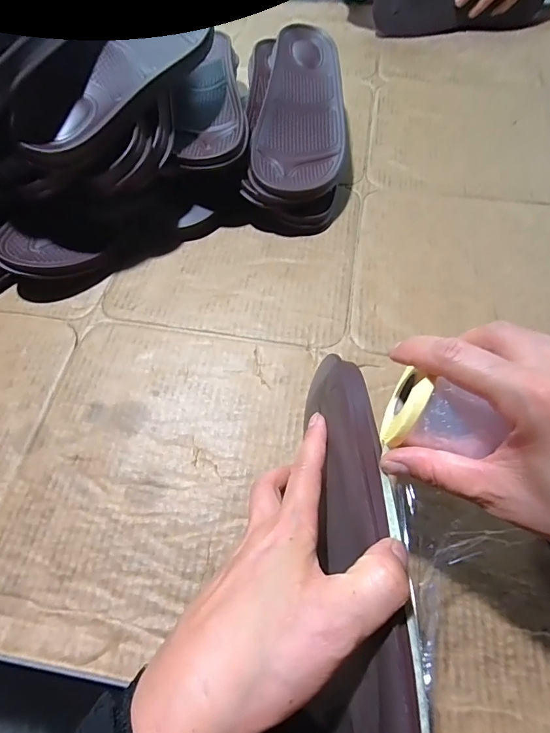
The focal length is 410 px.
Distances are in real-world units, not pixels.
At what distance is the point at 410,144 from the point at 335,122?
122 millimetres

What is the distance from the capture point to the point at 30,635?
263mm

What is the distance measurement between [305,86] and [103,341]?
1.201ft

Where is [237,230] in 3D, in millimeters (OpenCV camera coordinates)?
(-41, -149, 444)

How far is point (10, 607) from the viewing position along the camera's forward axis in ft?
0.890

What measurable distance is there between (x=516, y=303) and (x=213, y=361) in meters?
0.293

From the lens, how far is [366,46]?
2.129 ft

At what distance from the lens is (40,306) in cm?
39.2

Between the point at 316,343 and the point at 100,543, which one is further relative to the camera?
the point at 316,343

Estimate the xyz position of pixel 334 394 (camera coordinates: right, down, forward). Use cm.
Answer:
(3.9, 1.9, 26.6)

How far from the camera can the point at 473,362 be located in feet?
0.601

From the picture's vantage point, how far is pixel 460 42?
0.659 meters

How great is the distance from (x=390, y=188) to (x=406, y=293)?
165 millimetres

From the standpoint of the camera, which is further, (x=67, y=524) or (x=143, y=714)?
(x=67, y=524)

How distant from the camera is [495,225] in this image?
17.45 inches

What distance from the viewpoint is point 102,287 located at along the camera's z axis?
402mm

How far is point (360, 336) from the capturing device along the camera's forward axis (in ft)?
1.201

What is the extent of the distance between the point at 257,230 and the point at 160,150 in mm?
121

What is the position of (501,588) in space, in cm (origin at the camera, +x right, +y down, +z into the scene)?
(15.3, 15.0, 27.3)

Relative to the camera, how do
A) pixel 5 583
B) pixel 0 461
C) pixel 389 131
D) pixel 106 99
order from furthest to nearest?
pixel 389 131, pixel 106 99, pixel 0 461, pixel 5 583

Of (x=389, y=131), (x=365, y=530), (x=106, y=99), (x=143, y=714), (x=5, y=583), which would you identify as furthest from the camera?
(x=389, y=131)

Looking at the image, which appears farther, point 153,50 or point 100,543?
point 153,50

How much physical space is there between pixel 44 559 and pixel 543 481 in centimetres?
31.1
